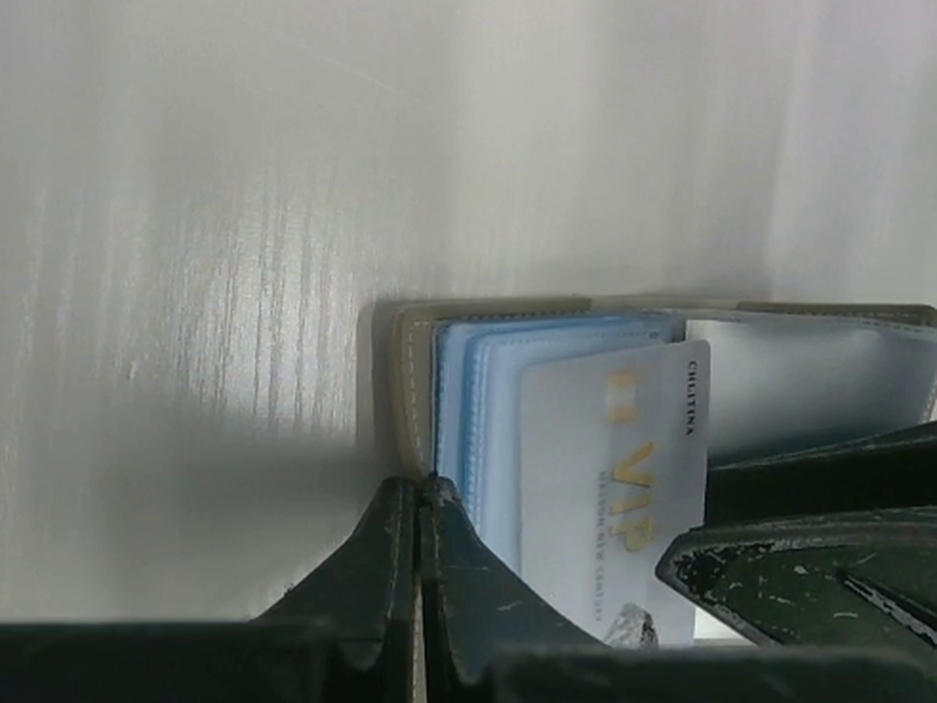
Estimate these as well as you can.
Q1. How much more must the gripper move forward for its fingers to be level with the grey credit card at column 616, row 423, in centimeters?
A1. 2.2 cm

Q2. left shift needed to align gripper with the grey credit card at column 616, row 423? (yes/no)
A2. no

